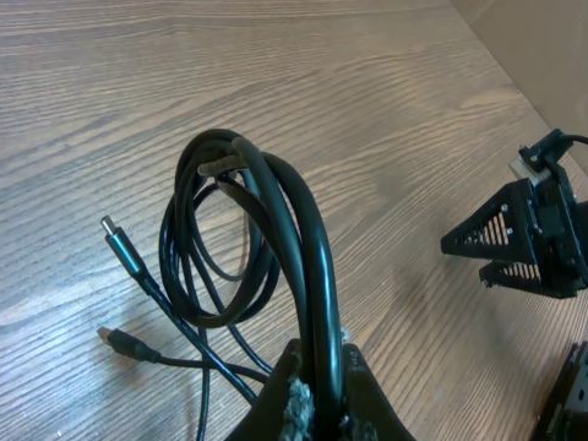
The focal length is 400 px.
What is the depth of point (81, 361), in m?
0.26
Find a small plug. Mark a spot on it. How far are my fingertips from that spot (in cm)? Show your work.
Where the fingertips would meet: at (326, 361), depth ≈ 9.5 cm
Small plug: at (129, 347), depth ≈ 26.9 cm
Forward = object depth - fingertip depth = 26.9 - 9.5 = 17.4 cm
Right of the fingertips ≈ -13.6 cm
Down from the fingertips ≈ 5.2 cm
Straight-line distance = √(forward² + right² + down²) = √(17.4² + (-13.6)² + 5.2²) = 22.7 cm
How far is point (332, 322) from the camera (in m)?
0.09
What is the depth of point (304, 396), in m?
0.08
